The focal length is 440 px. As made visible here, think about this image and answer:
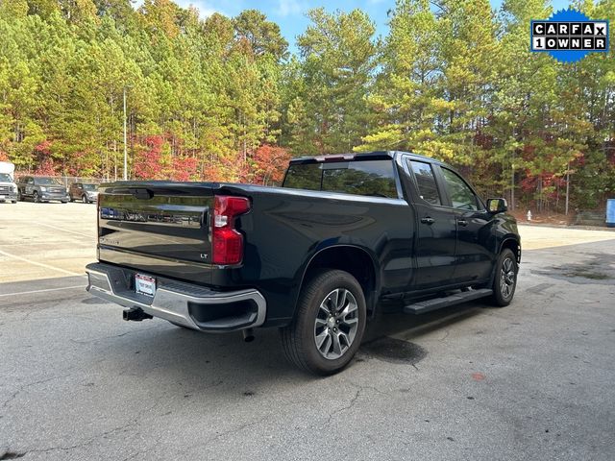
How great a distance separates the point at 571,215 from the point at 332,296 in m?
33.8

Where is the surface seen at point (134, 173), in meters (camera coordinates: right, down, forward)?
(-17.01, -5.61, 43.16)

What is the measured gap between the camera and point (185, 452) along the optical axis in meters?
2.42

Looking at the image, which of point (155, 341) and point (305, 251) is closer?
point (305, 251)

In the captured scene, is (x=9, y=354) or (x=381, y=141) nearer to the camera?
(x=9, y=354)

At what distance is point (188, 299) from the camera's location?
9.21 feet

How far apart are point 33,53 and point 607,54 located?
5044 centimetres

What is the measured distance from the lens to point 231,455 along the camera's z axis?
2.40 meters

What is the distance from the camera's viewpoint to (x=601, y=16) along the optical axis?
2702 centimetres

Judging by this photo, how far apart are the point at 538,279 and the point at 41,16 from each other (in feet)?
246

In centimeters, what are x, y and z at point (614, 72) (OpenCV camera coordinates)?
(1841, -948, 2639)

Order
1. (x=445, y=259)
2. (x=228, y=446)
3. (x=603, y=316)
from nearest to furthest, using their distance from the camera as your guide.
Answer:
(x=228, y=446)
(x=445, y=259)
(x=603, y=316)

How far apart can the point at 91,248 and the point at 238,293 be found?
920cm

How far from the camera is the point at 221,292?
2.85 meters

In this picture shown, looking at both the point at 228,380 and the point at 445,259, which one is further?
the point at 445,259

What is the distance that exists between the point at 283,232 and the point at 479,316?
11.5ft

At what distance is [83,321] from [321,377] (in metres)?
2.97

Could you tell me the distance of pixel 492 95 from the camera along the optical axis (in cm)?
3191

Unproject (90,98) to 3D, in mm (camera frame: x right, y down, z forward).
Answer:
(-19743, -12038, 40094)

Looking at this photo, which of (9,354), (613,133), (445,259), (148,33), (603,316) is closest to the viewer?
(9,354)

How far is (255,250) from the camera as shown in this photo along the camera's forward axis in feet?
9.57

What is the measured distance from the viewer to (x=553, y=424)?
9.18ft

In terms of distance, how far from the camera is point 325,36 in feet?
149
